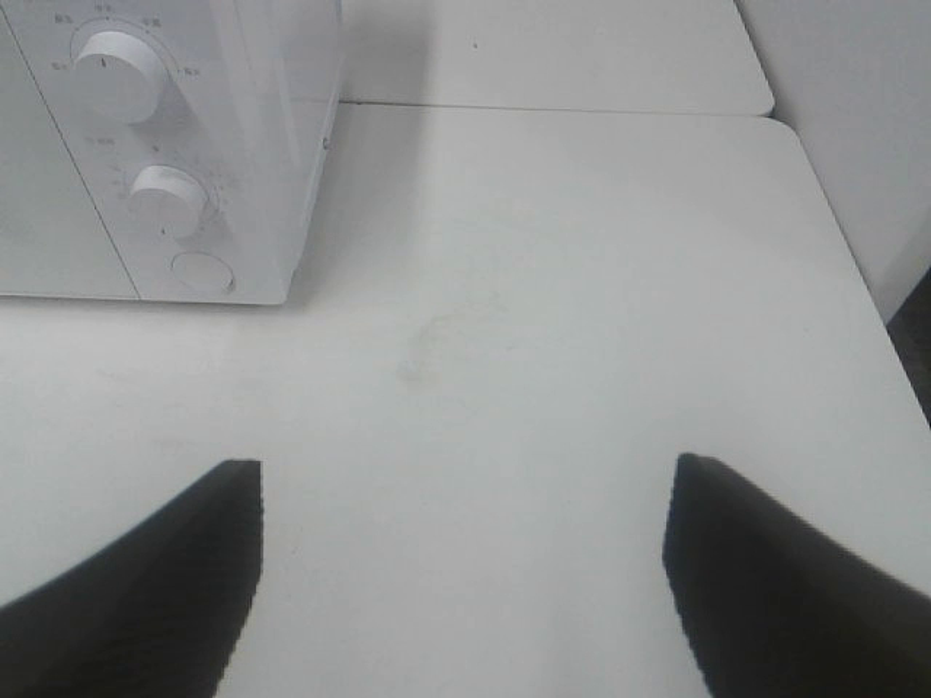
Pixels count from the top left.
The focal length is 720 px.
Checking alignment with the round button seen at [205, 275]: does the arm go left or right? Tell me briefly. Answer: left
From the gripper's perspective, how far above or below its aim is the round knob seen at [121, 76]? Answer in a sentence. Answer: The round knob seen at [121, 76] is 2.3 in up.
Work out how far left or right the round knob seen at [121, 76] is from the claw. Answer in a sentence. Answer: That's 5.4 in left.
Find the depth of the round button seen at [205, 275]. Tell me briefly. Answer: Approximately 16.8 in.
